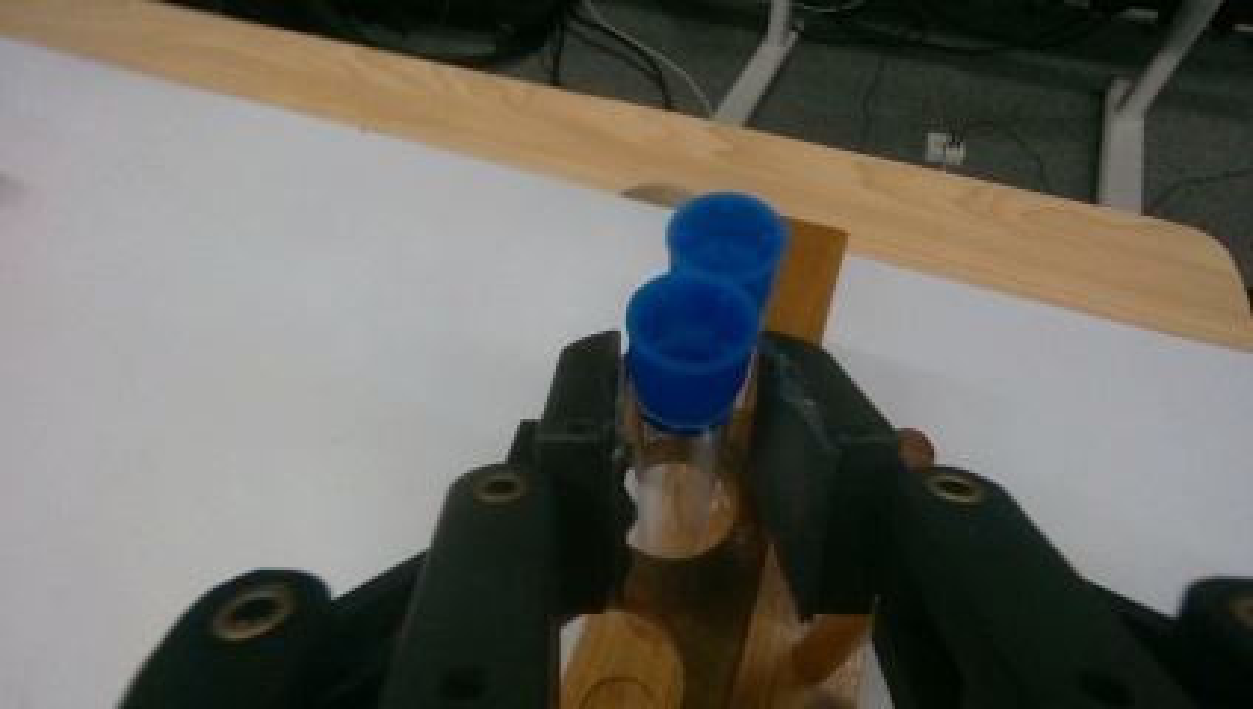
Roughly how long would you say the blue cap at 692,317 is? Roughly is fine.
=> 2 cm
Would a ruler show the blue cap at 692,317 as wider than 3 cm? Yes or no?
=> No
